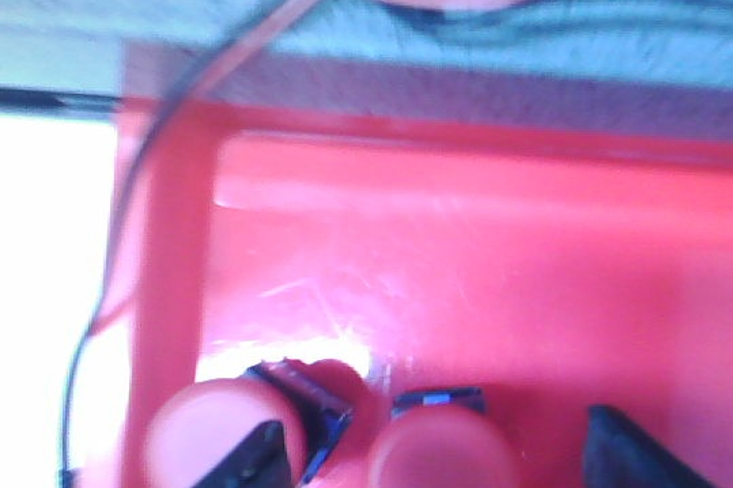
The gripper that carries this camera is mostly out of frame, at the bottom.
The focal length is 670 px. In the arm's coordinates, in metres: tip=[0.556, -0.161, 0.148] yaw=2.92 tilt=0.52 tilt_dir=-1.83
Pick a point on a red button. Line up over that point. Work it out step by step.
Red button: at (442, 465)
Spot straight below the gripper: (443, 445)
Offset right in the picture ~ 0.000 m
Offset up in the picture ~ -0.004 m
Picture right, in the arm's axes = (cos(yaw), sin(yaw)) = (cos(2.92), sin(2.92)) = (-0.976, 0.220)
Picture up, in the arm's axes = (-sin(yaw), cos(yaw)) = (-0.220, -0.976)
Move = offset right * picture right + offset up * picture up = 0.000 * (-0.976, 0.220) + (-0.004) * (-0.220, -0.976) = (0.001, 0.004) m
Target = tip + move = (0.556, -0.161) + (0.001, 0.004) = (0.557, -0.157) m
Length of the move = sqrt(0.001**2 + 0.004**2) = 0.004 m
Lined up already (within 0.02 m)? 0.004 < 0.02, so yes
